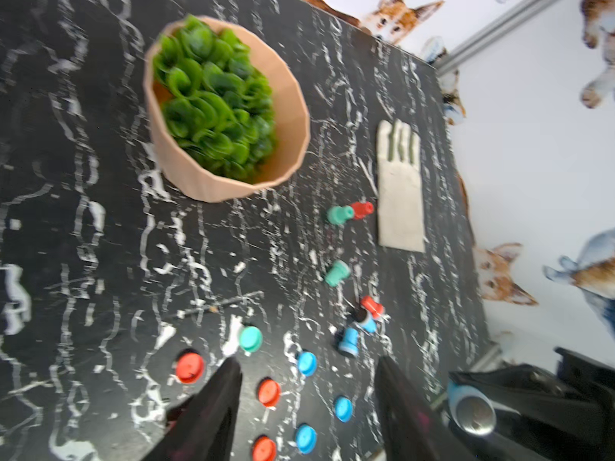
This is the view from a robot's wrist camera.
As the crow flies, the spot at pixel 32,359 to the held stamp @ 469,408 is 33.1 cm.
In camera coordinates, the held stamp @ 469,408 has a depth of 17.5 cm.
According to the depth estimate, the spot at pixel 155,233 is 26.9 cm from the camera.
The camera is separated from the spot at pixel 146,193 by 26.9 cm.
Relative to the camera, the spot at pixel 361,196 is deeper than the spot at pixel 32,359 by 24.1 cm.
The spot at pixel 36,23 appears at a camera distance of 23.6 cm.
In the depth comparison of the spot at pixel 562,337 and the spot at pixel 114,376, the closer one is the spot at pixel 114,376.
